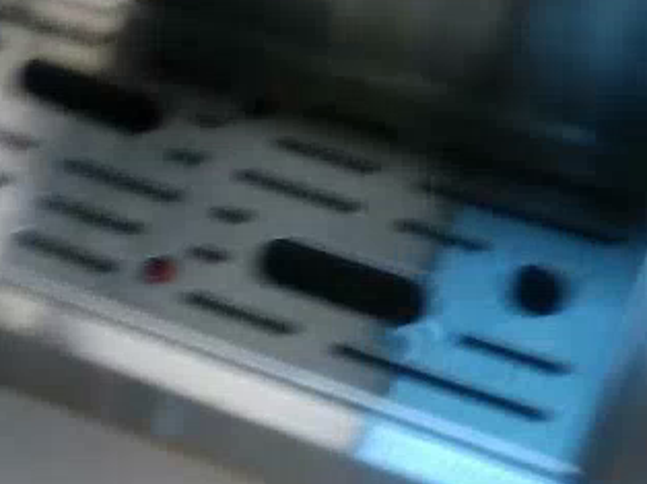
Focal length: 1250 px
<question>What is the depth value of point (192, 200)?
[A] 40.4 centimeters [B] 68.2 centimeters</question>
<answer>A</answer>
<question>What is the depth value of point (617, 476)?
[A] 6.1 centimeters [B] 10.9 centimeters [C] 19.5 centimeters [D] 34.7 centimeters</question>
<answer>D</answer>
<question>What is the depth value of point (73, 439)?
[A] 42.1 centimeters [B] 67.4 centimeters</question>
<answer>A</answer>
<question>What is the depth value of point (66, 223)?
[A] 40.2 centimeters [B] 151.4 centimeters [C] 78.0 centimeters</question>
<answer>A</answer>
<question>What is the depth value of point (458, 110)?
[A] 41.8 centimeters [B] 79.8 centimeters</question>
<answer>A</answer>
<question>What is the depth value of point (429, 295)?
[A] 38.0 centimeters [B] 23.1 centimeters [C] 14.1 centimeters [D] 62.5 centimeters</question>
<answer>A</answer>
